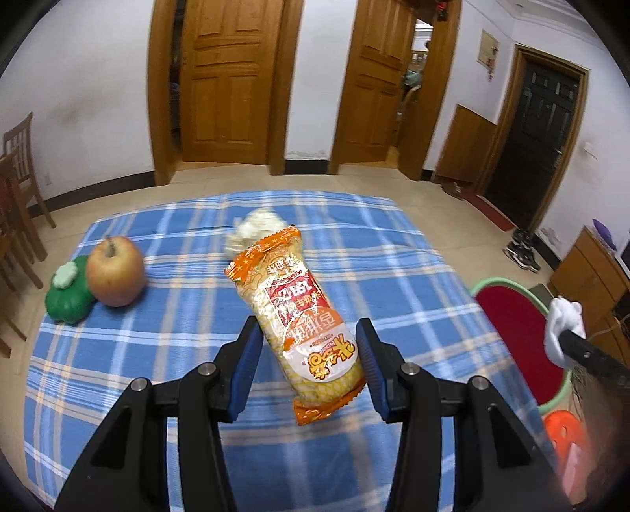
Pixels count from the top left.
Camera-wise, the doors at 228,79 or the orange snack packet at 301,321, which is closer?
The nearer to the camera, of the doors at 228,79 and the orange snack packet at 301,321, is the orange snack packet.
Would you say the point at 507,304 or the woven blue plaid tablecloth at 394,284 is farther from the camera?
Ranking the point at 507,304 and the woven blue plaid tablecloth at 394,284 by depth, the farther comes out as the point at 507,304.
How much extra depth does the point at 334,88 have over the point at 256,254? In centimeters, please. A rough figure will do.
The point at 334,88 is farther from the camera than the point at 256,254 by 125 cm.
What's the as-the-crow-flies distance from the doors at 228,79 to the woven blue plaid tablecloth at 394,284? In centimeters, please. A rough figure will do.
The straight-line distance between the doors at 228,79 and the woven blue plaid tablecloth at 394,284 is 191 cm.
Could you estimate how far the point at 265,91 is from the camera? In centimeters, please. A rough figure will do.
In this image, the depth of the point at 265,91 is roughly 144 cm.
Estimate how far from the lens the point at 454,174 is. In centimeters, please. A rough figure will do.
The distance from the camera to the point at 454,174 is 216 cm.
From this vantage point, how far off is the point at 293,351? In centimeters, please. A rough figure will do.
The point at 293,351 has a depth from the camera of 10 cm.
